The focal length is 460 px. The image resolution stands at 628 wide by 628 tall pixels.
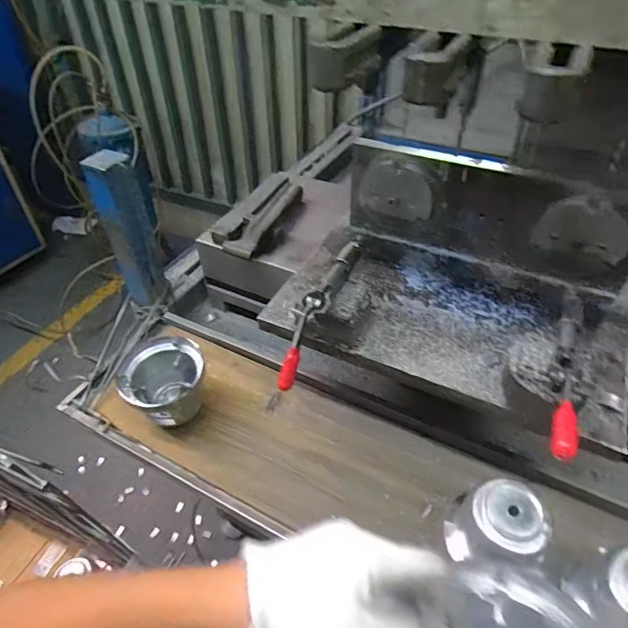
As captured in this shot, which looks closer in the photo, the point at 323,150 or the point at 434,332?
the point at 434,332

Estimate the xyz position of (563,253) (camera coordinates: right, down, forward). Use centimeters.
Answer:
(26.7, -6.5, 48.8)

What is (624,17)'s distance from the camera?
25.4 centimetres

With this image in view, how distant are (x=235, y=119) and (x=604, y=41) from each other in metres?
1.544

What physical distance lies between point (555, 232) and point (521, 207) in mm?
50

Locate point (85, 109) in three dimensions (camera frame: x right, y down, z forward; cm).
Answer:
(-82.4, -73.6, 164.3)

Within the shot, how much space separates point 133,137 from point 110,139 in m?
0.134

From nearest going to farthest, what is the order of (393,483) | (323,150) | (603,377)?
1. (603,377)
2. (393,483)
3. (323,150)

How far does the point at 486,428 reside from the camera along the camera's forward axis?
603mm

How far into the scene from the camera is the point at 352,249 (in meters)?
0.449

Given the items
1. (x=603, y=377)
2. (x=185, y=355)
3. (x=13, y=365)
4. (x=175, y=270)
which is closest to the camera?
(x=603, y=377)

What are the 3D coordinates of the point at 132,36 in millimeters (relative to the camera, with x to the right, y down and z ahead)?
(-608, -931, 1528)

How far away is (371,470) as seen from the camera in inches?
19.56

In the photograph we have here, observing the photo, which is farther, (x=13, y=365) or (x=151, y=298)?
(x=13, y=365)

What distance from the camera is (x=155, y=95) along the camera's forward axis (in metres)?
1.630

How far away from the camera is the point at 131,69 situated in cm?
158.7

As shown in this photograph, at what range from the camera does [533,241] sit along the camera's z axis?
48.8 cm

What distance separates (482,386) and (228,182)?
1.643m

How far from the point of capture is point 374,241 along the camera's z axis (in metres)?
0.580

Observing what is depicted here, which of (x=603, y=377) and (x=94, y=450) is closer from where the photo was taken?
(x=603, y=377)

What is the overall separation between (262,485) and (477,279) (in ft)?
1.094

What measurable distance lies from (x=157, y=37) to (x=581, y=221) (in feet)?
5.083

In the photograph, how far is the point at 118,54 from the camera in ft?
5.101
